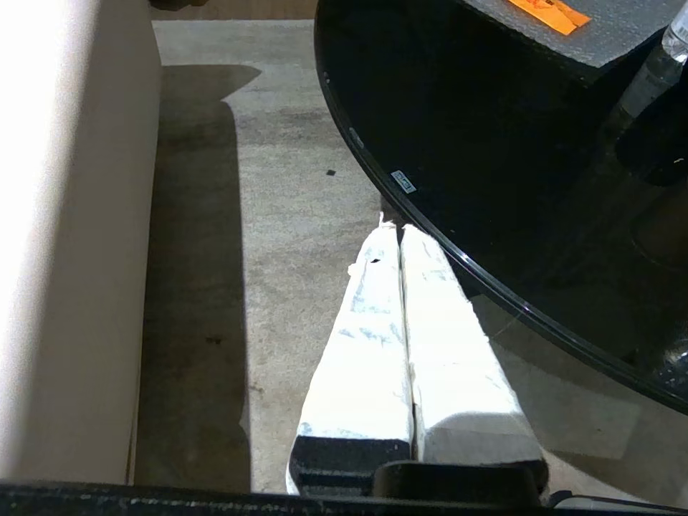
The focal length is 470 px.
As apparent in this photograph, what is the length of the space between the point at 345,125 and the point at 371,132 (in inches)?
1.00

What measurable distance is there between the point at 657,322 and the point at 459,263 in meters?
0.152

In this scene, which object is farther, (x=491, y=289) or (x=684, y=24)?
(x=684, y=24)

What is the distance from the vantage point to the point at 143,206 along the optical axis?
62.3 centimetres

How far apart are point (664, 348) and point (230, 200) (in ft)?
2.541

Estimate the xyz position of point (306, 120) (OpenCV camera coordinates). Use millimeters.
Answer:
(-87, -314, 1072)

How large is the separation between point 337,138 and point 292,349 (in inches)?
20.08

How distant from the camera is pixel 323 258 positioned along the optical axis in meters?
0.865

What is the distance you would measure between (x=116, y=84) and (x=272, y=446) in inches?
20.50

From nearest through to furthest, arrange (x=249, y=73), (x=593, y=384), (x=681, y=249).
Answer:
(x=681, y=249)
(x=593, y=384)
(x=249, y=73)

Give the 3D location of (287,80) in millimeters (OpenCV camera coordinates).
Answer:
(-141, -436, 1151)

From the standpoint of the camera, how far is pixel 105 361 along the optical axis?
44.0 cm

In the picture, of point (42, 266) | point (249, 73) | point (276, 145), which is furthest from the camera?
point (249, 73)

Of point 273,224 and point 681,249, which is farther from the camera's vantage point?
point 273,224

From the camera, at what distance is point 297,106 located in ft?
3.605

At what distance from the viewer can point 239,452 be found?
666 mm

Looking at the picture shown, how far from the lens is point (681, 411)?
1.006 feet

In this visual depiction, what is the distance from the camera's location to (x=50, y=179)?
14.96 inches

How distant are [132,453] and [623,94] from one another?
66.3 centimetres

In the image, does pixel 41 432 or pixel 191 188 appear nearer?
pixel 41 432

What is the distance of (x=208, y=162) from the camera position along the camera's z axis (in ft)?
3.210

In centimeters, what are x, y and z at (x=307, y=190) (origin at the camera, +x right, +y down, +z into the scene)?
(-7.6, -13.6, 95.5)

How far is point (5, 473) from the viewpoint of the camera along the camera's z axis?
0.905 feet
